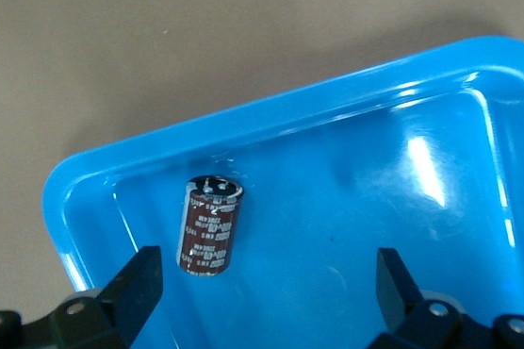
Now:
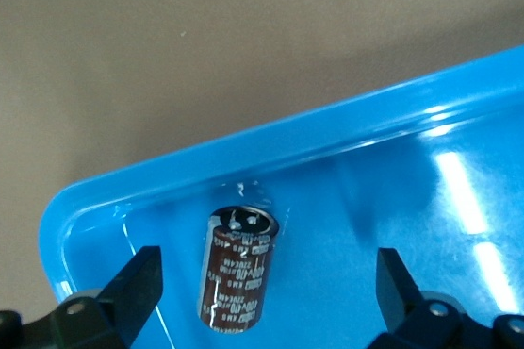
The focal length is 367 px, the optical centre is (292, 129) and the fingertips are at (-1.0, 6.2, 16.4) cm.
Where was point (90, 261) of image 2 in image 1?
[86, 221]
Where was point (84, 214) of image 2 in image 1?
[81, 181]
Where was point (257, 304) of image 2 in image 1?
[226, 253]
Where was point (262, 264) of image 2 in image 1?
[230, 220]
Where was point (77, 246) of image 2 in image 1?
[75, 209]
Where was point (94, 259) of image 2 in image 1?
[89, 219]
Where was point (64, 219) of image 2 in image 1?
[64, 185]
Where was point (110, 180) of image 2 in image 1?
[105, 152]
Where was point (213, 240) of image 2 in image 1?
[190, 201]
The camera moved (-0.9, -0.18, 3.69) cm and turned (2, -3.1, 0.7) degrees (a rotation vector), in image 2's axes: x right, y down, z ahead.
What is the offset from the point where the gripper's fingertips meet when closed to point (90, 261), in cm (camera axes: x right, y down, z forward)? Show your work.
Same point in image 1: (86, 221)
Lens distortion: small
With the camera's turn undone = (86, 221) rotated by (-2, 3.1, -0.7) degrees = (111, 234)
Disparity in y = 234 - 261 = -27 px
Pixels from centre = 234 - 129 = 105 px
Depth = (focal length · move down - pixels from centre · move ahead) / disparity = (367 · (-0.18) - 105 · 3.69) / (-27) = (-66.06 - 387.45) / (-27) = -453.51 / (-27) = 16.8 cm
Right of the camera ≈ -9.4 cm
Down from the camera ≈ 6.1 cm
From the fingertips = (right, down, depth) - fingertips = (-9.4, 6.1, 16.8) - (-1.0, 6.2, 16.4) = (-8.4, -0.1, 0.4) cm
Is that point where the fingertips would close? no
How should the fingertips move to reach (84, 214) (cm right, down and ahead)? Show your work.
Same point in image 1: (81, 181)
Lens distortion: small
With the camera's turn undone = (81, 181) rotated by (-2, 3.1, -0.7) degrees = (106, 195)
Disparity in x = 106 - 84 = 22 px
Pixels from centre = 106 - 292 = -186 px
Depth = (focal length · move right - pixels from centre · move ahead) / disparity = (367 · (-0.9) - (-186) · 3.69) / 22 = (-330.3 - (-686.34)) / 22 = 356.04 / 22 = 16.2 cm
Right of the camera = (x - centre x) · depth / focal length = (84 - 292) · 16.2 / 367 = -9.2 cm
Down from the camera = (y - centre y) · depth / focal length = (214 - 129) · 16.2 / 367 = 3.8 cm
From the fingertips = (right, down, depth) - fingertips = (-9.2, 3.8, 16.2) - (-1.0, 6.2, 16.4) = (-8.2, -2.4, -0.2) cm
Is that point where the fingertips would close? no
